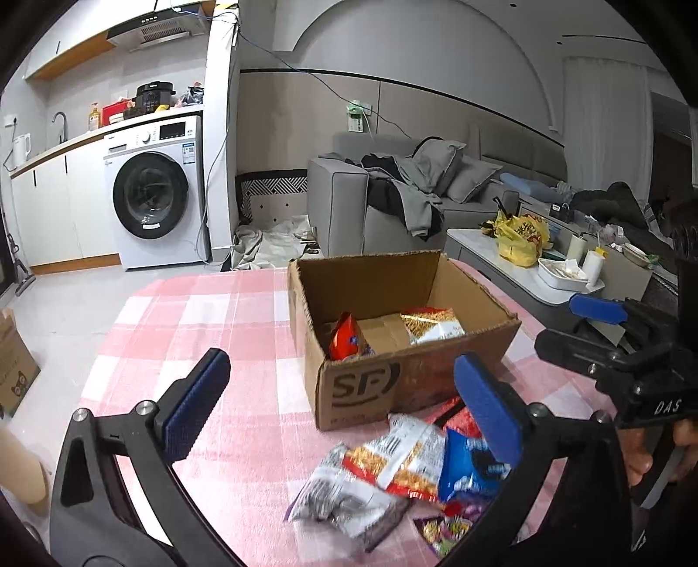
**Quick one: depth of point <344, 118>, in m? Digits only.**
2.27

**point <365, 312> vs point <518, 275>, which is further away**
point <518, 275>

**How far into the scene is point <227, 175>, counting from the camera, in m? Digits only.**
1.72

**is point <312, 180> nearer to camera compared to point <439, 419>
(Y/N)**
N.

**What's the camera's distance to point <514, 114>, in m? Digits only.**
2.63

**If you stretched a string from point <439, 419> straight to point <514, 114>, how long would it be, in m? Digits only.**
4.04

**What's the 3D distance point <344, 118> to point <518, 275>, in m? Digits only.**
2.13

